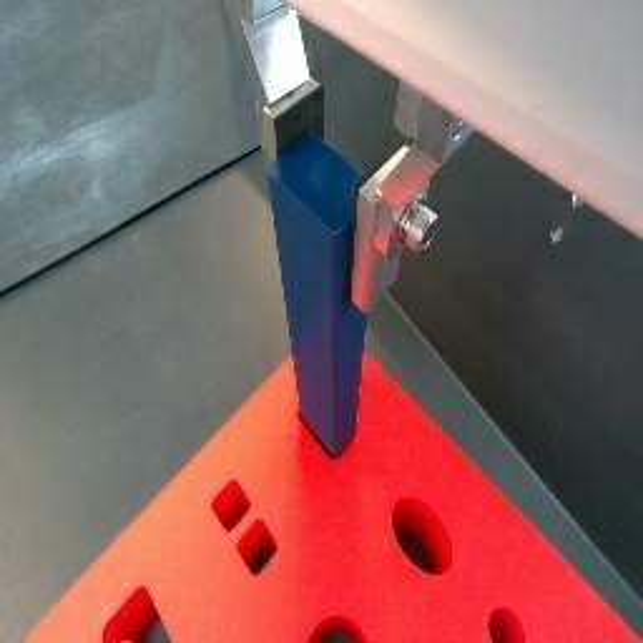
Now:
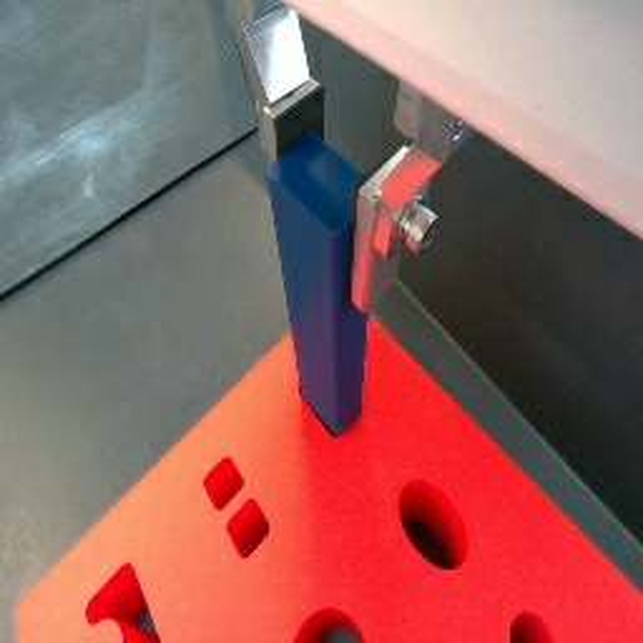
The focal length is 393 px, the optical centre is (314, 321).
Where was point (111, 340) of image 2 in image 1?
[121, 347]
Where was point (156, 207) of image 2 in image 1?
[164, 214]
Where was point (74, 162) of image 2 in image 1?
[82, 162]
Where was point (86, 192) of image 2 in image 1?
[94, 193]
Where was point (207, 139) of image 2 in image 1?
[215, 150]
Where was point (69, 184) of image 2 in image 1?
[76, 184]
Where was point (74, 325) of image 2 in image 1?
[81, 328]
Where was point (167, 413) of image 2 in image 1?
[179, 424]
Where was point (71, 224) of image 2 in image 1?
[77, 224]
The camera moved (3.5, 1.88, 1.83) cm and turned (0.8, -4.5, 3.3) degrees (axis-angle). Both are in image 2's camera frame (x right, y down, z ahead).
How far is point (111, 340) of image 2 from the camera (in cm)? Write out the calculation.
Match in image 1: (121, 347)
Lens distortion: small
Corrected for the turn = (121, 347) rotated by (-0.8, 4.5, -3.3) degrees = (160, 361)
Parallax in x = 160 - 111 = 49 px
Pixels from centre = 160 - 314 = -154 px
Depth = (focal length × move right - pixels from centre × move ahead) / parallax = (393 × 3.5 - (-154) × 1.83) / 49 = (1375.5 - (-281.82)) / 49 = 1657.32 / 49 = 33.8 cm
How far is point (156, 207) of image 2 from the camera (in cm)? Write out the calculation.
Match in image 1: (164, 214)
Lens distortion: small, but non-square pixels can throw off triangulation
Depth ≈ 41.6 cm
